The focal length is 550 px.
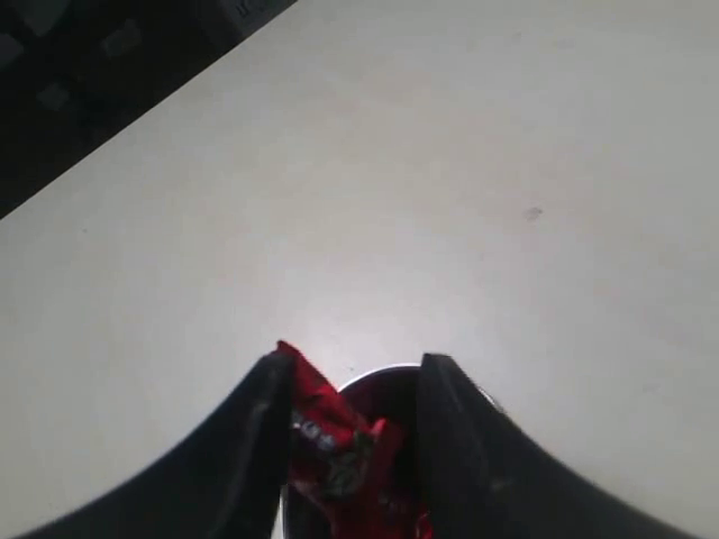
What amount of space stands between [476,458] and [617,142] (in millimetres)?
250

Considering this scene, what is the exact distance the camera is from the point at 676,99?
28.4cm

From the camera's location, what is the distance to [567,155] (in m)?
0.291

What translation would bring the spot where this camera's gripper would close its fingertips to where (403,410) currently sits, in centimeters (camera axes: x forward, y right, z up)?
(5.0, 1.5, -1.9)

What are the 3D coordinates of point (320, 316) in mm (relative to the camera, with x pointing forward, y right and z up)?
(291, -20, -37)

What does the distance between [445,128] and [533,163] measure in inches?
2.70

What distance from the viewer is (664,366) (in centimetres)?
20.7

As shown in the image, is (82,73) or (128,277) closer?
(128,277)

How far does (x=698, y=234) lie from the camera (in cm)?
23.4

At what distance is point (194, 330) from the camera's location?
0.323 meters

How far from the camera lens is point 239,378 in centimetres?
28.6

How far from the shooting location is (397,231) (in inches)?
12.07

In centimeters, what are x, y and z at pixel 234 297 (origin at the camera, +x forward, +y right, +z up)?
(32.8, -7.3, -3.0)

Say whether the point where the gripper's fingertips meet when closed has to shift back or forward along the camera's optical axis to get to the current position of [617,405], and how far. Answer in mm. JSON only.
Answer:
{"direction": "forward", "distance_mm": 85}

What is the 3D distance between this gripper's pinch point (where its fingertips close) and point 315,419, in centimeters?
1.3

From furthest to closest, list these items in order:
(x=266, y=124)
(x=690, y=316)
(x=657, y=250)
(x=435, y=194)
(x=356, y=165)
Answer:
(x=266, y=124) → (x=356, y=165) → (x=435, y=194) → (x=657, y=250) → (x=690, y=316)

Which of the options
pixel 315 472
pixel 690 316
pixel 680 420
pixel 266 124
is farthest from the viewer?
pixel 266 124

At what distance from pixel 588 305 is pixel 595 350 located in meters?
0.021

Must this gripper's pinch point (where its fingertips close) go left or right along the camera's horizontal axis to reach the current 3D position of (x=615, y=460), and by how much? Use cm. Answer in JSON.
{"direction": "right", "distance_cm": 9.0}

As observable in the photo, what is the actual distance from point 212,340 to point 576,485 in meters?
0.266

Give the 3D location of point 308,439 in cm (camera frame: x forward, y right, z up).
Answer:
(10.9, -1.0, -3.8)

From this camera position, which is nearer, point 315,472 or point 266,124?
point 315,472

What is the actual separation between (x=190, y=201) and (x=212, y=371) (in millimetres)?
162

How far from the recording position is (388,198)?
32.7cm

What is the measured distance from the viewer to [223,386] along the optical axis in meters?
0.287

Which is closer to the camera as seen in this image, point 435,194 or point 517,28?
point 435,194

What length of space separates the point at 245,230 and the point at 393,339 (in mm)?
147
